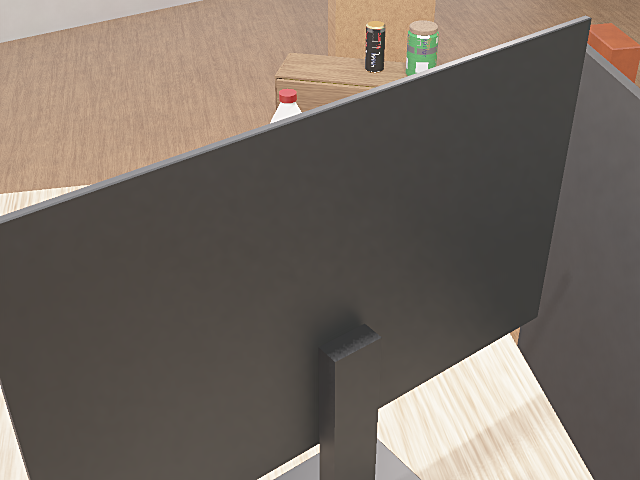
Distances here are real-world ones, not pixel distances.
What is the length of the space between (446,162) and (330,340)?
19.6 centimetres

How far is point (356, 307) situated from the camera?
807 mm

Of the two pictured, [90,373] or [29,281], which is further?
[90,373]

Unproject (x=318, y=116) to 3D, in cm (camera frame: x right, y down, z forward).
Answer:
(-0.1, -9.5, 66.5)

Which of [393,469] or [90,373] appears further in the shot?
[393,469]

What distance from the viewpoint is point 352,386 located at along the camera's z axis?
2.676 ft

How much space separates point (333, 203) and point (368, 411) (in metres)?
0.242

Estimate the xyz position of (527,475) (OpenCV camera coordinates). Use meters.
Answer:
(0.246, 0.279, 1.026)

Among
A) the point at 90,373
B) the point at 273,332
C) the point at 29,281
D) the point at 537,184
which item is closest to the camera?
the point at 29,281

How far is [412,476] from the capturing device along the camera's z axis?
1.013m

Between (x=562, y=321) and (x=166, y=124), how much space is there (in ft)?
6.359

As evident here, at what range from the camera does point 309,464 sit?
1028 mm

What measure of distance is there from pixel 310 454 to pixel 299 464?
29 mm

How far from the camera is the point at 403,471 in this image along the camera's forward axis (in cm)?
101.9

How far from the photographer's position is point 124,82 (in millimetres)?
3579

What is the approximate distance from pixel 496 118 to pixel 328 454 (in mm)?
366

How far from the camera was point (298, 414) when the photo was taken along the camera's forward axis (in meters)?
0.829

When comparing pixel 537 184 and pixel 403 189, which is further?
pixel 537 184

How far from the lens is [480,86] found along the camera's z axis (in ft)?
2.518

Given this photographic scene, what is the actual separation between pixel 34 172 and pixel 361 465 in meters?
2.378

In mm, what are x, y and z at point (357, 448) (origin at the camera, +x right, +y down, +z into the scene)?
(38, 210, 873)

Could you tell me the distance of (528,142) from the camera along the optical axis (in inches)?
33.59

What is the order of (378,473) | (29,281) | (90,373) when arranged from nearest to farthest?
(29,281), (90,373), (378,473)
